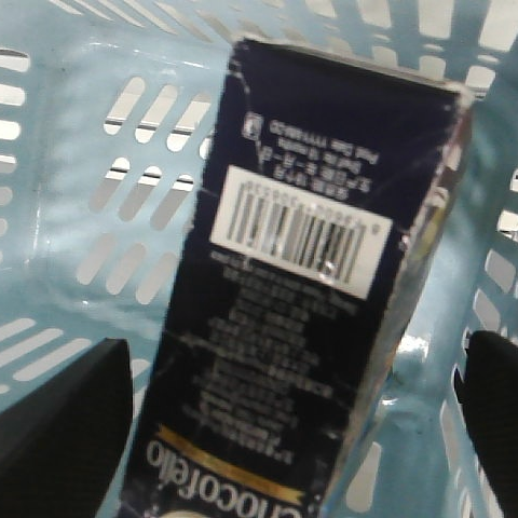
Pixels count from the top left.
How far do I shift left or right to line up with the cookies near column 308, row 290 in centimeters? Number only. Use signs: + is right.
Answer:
0.2
